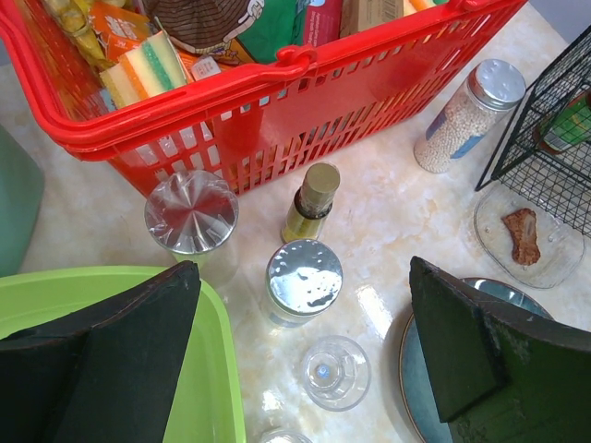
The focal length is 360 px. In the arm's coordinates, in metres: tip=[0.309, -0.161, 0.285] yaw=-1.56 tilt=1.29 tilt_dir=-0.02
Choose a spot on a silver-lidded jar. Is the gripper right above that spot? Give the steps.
Silver-lidded jar: pixel (305, 269)
Going straight down, the gripper lands at: (272, 338)
Gap right in the image ≈ 0.015 m
Gap up in the image ≈ 0.034 m
Image right, in the arm's axes = (cos(yaw), sin(yaw)) = (cos(-1.56), sin(-1.56)) = (0.011, -1.000)
Image up, in the arm's axes = (-sin(yaw), cos(yaw)) = (1.000, 0.011)
Move = gap right * image right + gap up * image up = 0.015 * (0.011, -1.000) + 0.034 * (1.000, 0.011) = (0.034, -0.015) m
New position = tip + move = (0.309, -0.161) + (0.034, -0.015) = (0.343, -0.176) m
Distance to move = sqrt(0.034^2 + (-0.015)^2) = 0.037 m
Lined up (within 0.02 m)? 0.037 >= 0.02, so no
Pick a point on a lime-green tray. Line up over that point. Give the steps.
Lime-green tray: pixel (206, 414)
Going straight down, the gripper lands at: (272, 338)
Gap right in the image ≈ -0.063 m
Gap up in the image ≈ -0.074 m
Image right, in the arm's axes = (cos(yaw), sin(yaw)) = (cos(-1.56), sin(-1.56)) = (0.011, -1.000)
Image up, in the arm's axes = (-sin(yaw), cos(yaw)) = (1.000, 0.011)
Move = gap right * image right + gap up * image up = -0.063 * (0.011, -1.000) + (-0.074) * (1.000, 0.011) = (-0.075, 0.062) m
New position = tip + move = (0.309, -0.161) + (-0.075, 0.062) = (0.234, -0.099) m
Distance to move = sqrt((-0.075)^2 + 0.062^2) = 0.097 m
Lined up before the move (within 0.02 m)? 0.097 >= 0.02, so no
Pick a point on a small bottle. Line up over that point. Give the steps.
Small bottle: pixel (310, 208)
Going straight down, the gripper lands at: (272, 338)
Gap right in the image ≈ 0.024 m
Gap up in the image ≈ 0.099 m
Image right, in the arm's axes = (cos(yaw), sin(yaw)) = (cos(-1.56), sin(-1.56)) = (0.011, -1.000)
Image up, in the arm's axes = (-sin(yaw), cos(yaw)) = (1.000, 0.011)
Move = gap right * image right + gap up * image up = 0.024 * (0.011, -1.000) + 0.099 * (1.000, 0.011) = (0.099, -0.023) m
New position = tip + move = (0.309, -0.161) + (0.099, -0.023) = (0.408, -0.184) m
Distance to move = sqrt(0.099^2 + (-0.023)^2) = 0.102 m
Lined up before the move (within 0.02 m)? 0.102 >= 0.02, so no
